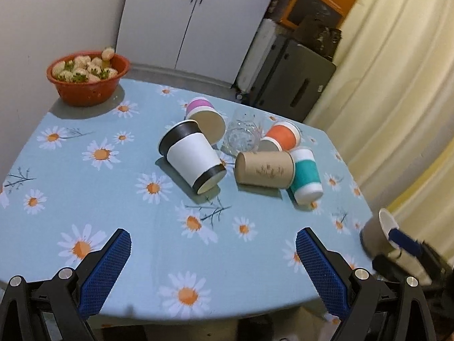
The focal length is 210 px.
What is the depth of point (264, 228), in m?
0.31
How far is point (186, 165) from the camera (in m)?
0.28
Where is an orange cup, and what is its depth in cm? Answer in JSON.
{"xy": [282, 136], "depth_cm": 40.2}
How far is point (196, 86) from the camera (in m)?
1.53
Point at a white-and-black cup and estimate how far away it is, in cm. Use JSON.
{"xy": [191, 157], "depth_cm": 28.2}
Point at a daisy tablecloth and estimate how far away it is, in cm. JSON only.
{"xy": [106, 203], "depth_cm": 24.7}
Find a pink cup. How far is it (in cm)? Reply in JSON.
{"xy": [205, 116], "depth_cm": 34.4}
